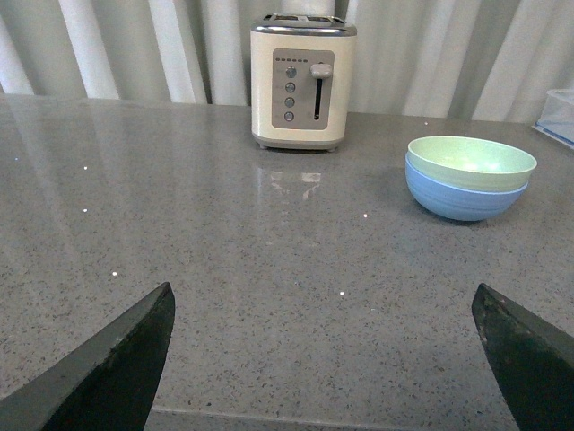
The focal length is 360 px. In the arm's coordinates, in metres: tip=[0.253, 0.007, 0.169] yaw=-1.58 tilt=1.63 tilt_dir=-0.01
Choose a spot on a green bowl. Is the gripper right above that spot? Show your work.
Green bowl: at (481, 175)
Going straight down, the gripper lands: below the image
Gap right in the image ≈ 0.190 m
Gap up in the image ≈ 0.260 m
Image right, in the arm's axes = (cos(yaw), sin(yaw)) = (cos(-1.58), sin(-1.58)) = (-0.009, -1.000)
Image up, in the arm's axes = (-sin(yaw), cos(yaw)) = (1.000, -0.009)
Move = gap right × image right + gap up × image up = 0.190 × (-0.009, -1.000) + 0.260 × (1.000, -0.009) = (0.258, -0.192) m
New position = tip + move = (0.253, 0.007) + (0.258, -0.192) = (0.511, -0.185) m
Distance to move = √(0.258² + (-0.192)²) = 0.322 m
Lined up (within 0.02 m)? 0.322 ≥ 0.02, so no
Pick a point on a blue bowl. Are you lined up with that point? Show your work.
Blue bowl: at (453, 202)
Going straight down, the gripper lands: below the image
Gap right in the image ≈ 0.174 m
Gap up in the image ≈ 0.270 m
Image right, in the arm's axes = (cos(yaw), sin(yaw)) = (cos(-1.58), sin(-1.58)) = (-0.009, -1.000)
Image up, in the arm's axes = (-sin(yaw), cos(yaw)) = (1.000, -0.009)
Move = gap right × image right + gap up × image up = 0.174 × (-0.009, -1.000) + 0.270 × (1.000, -0.009) = (0.268, -0.176) m
New position = tip + move = (0.253, 0.007) + (0.268, -0.176) = (0.521, -0.169) m
Distance to move = √(0.268² + (-0.176)²) = 0.321 m
Lined up (within 0.02 m)? 0.321 ≥ 0.02, so no
